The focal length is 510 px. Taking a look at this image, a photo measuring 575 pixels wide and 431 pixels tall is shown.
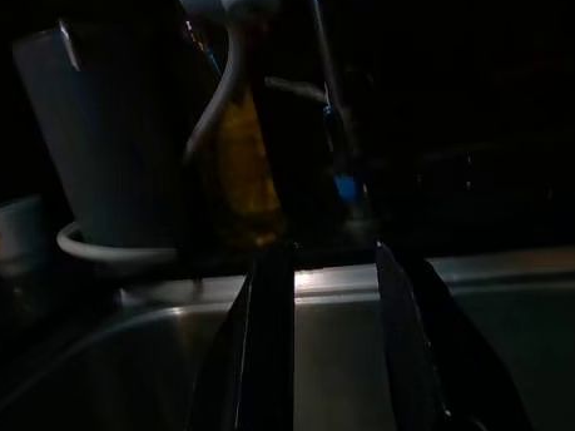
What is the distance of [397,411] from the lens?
0.267 ft

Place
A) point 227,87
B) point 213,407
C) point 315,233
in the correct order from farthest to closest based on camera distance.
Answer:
point 315,233
point 227,87
point 213,407

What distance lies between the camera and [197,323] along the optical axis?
1.453 ft

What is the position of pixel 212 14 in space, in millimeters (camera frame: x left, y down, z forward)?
(44, -118, 288)

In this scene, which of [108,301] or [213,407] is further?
[108,301]

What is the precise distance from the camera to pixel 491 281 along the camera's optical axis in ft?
1.162

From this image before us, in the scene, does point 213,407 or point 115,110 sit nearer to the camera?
point 213,407

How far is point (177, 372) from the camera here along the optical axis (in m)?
0.450

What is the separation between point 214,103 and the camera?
1.338 feet

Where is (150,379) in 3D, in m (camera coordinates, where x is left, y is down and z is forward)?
(0.120, 0.143, 0.451)

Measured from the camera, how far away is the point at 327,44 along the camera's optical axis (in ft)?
1.315

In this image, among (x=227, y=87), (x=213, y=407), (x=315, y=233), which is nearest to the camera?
(x=213, y=407)

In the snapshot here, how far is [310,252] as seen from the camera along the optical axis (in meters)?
0.438

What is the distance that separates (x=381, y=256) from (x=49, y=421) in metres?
0.390

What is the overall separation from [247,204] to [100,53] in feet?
0.626

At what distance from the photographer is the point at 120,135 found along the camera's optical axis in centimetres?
45.3

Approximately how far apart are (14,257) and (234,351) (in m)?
0.597

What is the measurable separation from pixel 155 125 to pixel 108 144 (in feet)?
0.160

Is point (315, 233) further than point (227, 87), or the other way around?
point (315, 233)

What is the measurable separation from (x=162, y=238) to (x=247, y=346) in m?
0.429

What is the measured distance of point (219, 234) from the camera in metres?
0.520

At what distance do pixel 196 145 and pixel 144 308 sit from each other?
15.8 centimetres

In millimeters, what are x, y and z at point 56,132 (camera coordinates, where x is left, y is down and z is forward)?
(210, -76, 454)
